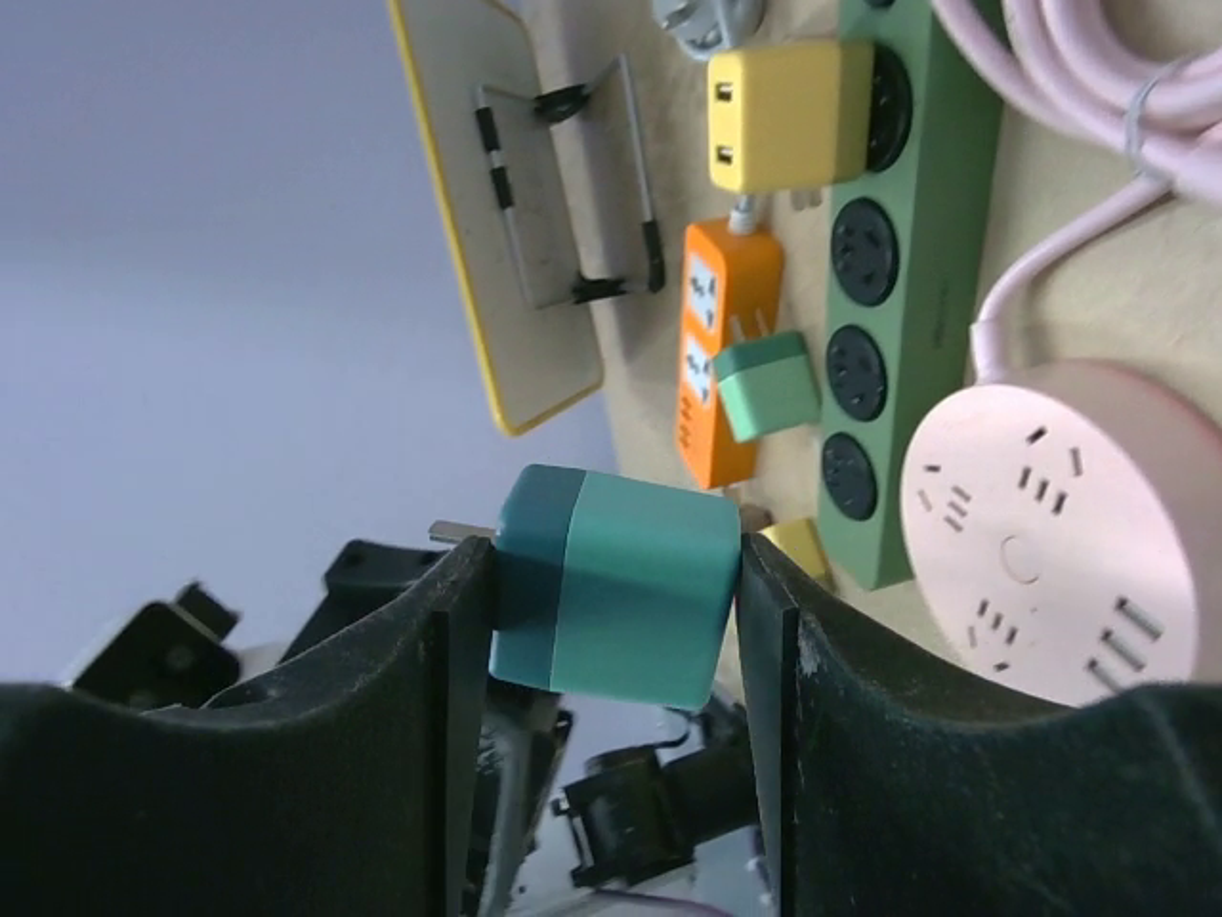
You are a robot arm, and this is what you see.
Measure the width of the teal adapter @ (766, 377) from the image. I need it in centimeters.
about 4.5 centimeters

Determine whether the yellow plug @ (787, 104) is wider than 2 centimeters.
yes

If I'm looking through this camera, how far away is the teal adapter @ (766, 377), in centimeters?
about 35.5 centimeters

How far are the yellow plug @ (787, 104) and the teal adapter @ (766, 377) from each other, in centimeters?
about 15.2 centimeters

